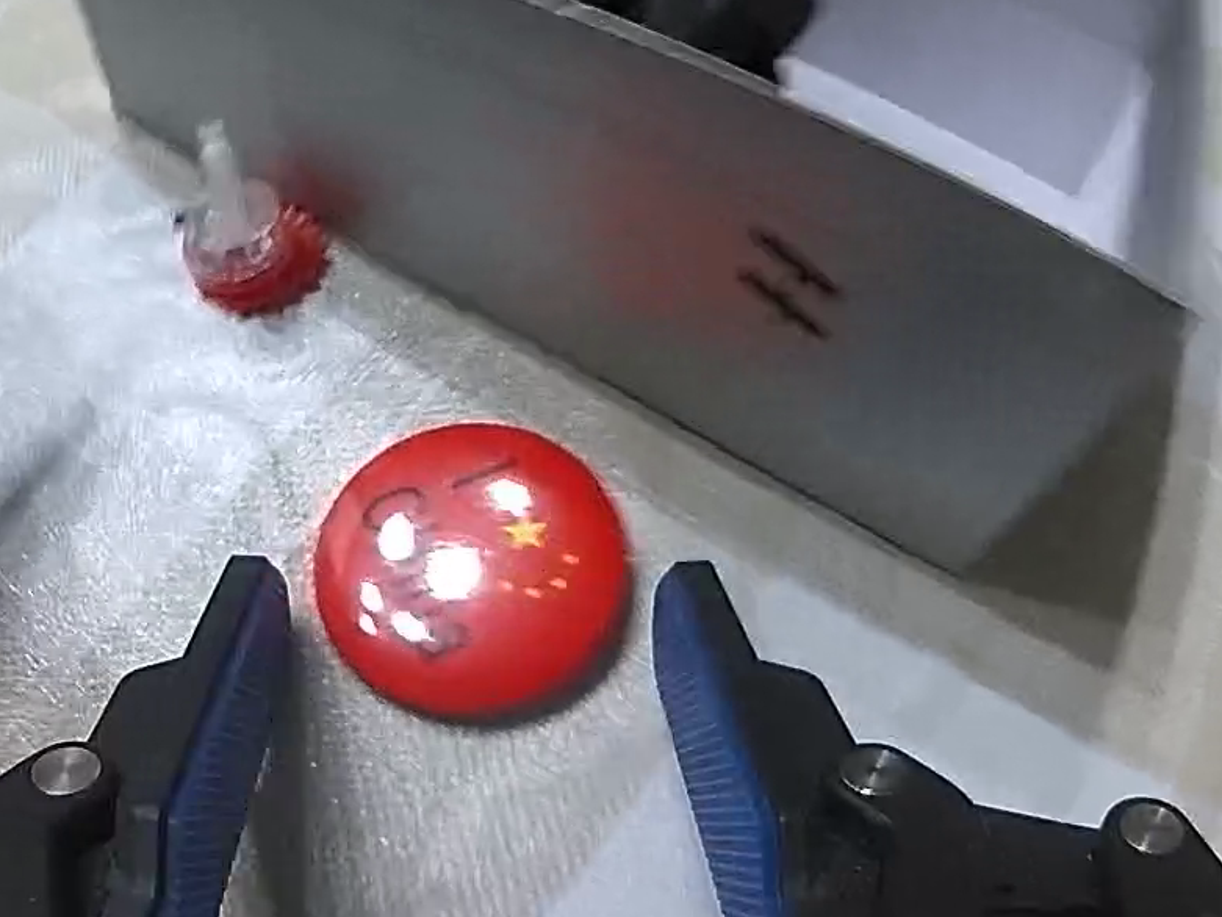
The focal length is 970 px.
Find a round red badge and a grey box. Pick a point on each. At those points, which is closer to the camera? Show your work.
Round red badge: at (468, 556), depth ≈ 12.3 cm
Grey box: at (903, 280), depth ≈ 9.7 cm
Compare the depths: 9.7 < 12.3
Answer: grey box
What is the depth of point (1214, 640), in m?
0.116
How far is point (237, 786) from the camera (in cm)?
8.9
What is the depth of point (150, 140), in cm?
18.3
